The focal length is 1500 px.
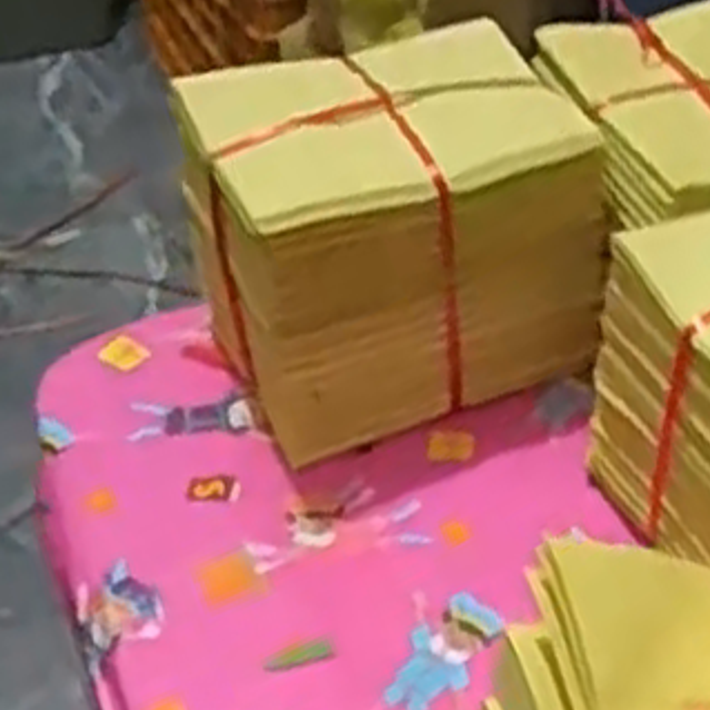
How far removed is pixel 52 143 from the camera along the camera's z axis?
2268mm

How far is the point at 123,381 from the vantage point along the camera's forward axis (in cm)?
74.3

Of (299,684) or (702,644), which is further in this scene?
(299,684)

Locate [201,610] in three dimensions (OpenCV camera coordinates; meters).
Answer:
(-0.060, 0.101, 0.630)

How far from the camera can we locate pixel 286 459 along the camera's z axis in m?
0.679

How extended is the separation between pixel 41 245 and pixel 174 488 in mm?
1414

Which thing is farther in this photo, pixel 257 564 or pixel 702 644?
pixel 257 564

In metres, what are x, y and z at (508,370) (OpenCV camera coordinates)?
(0.071, 0.007, 0.696)

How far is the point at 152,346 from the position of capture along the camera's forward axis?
75.9 cm

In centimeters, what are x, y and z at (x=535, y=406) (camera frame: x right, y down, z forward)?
(8.4, 2.4, 69.9)

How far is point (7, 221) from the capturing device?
2283 millimetres

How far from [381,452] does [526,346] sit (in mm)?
81

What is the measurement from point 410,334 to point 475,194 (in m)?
0.069

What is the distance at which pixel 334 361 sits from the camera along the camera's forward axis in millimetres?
658

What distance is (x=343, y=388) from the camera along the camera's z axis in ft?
2.185

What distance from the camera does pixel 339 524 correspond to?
0.660m

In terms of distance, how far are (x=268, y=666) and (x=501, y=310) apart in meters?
0.182

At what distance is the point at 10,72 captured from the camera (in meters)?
2.284

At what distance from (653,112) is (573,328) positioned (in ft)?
0.350

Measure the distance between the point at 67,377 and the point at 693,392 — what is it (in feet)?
1.022
